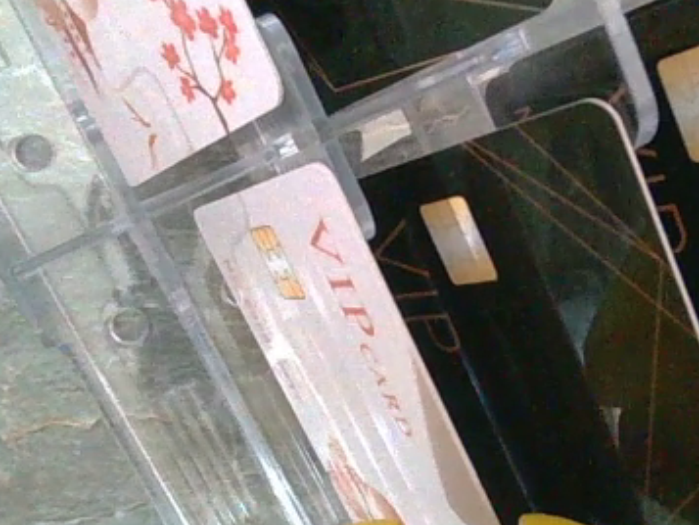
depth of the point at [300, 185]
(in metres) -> 0.09m
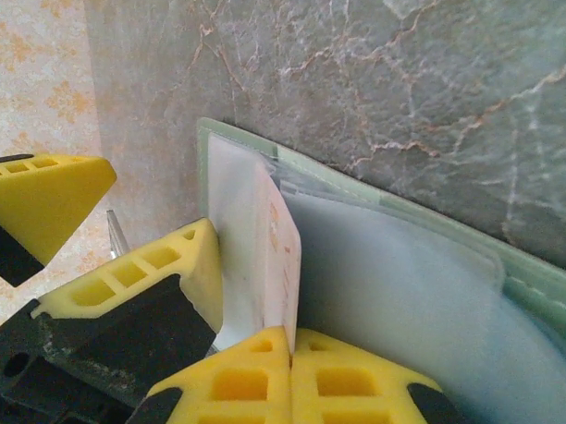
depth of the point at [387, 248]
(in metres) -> 0.08m
